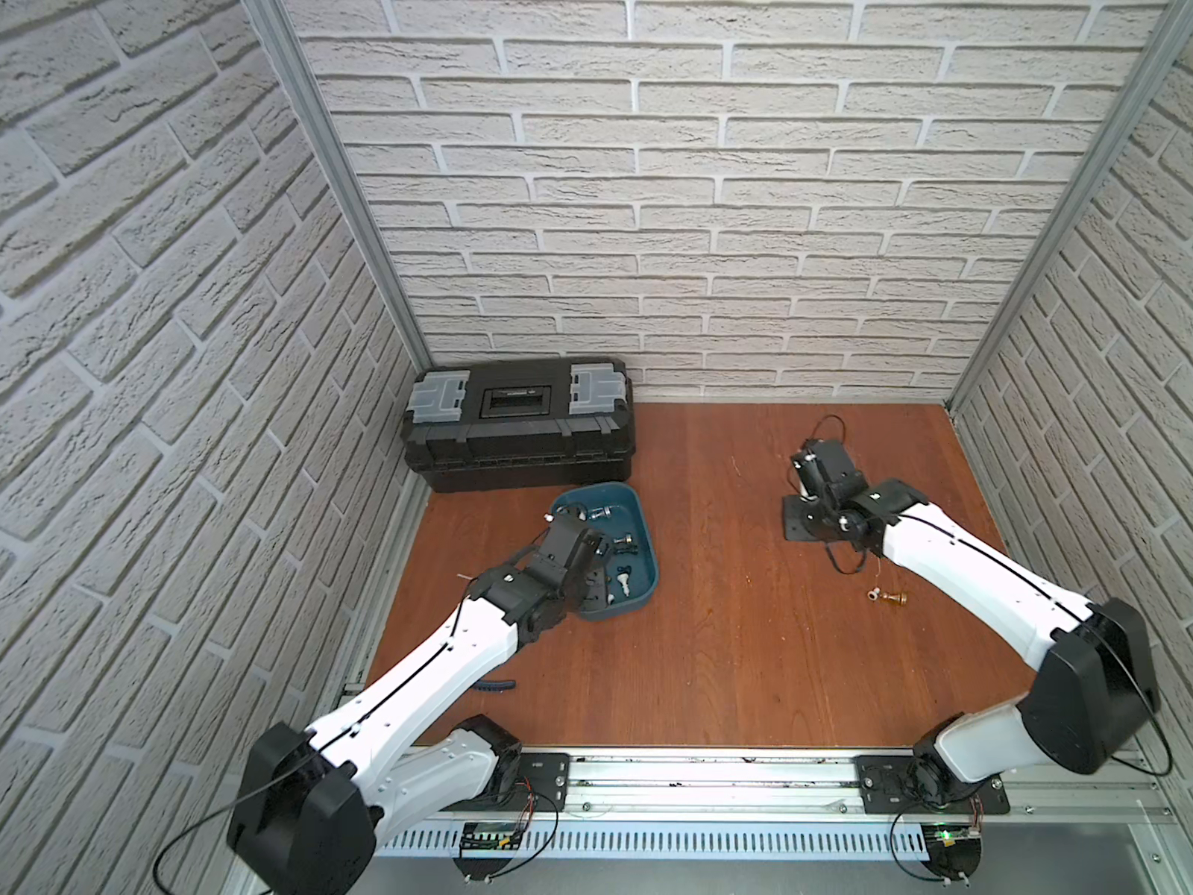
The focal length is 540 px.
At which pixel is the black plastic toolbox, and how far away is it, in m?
(510, 423), 0.948 m
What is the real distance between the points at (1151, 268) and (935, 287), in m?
0.336
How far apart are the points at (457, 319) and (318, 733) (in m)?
0.863
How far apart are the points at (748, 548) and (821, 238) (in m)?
0.577
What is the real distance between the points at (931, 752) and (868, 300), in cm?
79.1
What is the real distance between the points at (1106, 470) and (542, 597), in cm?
86.3
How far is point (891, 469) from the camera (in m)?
1.116
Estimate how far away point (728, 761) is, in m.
0.787
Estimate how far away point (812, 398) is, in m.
1.267
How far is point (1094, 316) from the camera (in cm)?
86.4
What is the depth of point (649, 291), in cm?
105.8
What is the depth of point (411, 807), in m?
0.517
